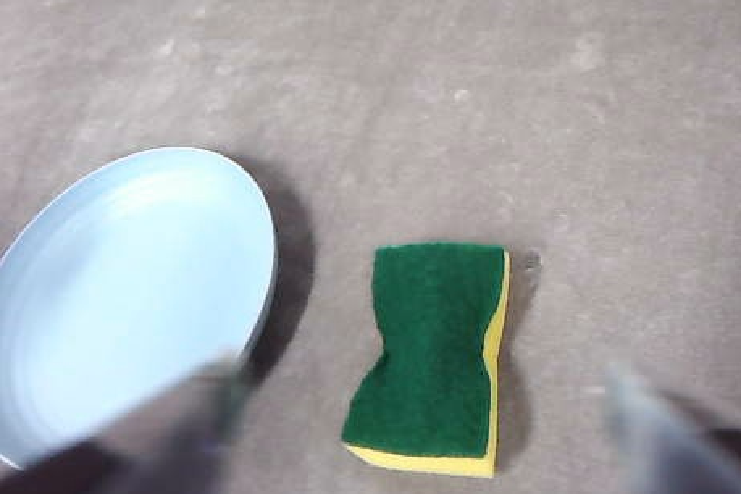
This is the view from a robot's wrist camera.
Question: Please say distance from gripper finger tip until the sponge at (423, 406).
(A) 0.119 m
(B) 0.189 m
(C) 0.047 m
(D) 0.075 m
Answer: (B)

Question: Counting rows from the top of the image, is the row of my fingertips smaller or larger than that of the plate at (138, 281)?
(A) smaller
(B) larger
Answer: (B)

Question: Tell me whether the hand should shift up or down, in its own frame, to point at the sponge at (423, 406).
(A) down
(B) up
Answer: (A)

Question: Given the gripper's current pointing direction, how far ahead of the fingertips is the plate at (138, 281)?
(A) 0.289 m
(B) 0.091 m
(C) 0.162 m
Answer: (A)

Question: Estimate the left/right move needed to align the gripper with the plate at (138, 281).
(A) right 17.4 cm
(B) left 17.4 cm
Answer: (B)

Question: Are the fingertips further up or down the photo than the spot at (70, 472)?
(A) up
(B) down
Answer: (A)

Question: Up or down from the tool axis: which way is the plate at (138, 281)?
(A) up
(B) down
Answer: (B)

